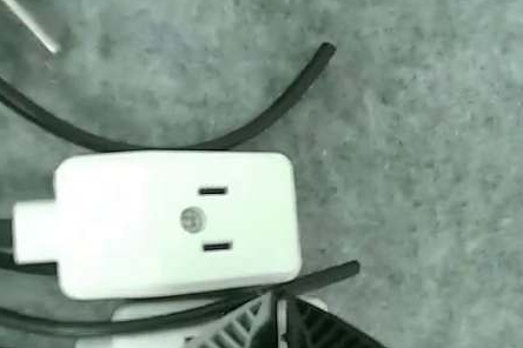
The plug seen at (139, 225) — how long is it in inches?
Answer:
about 2.3 inches
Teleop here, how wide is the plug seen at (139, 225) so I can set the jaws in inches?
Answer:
about 1.2 inches
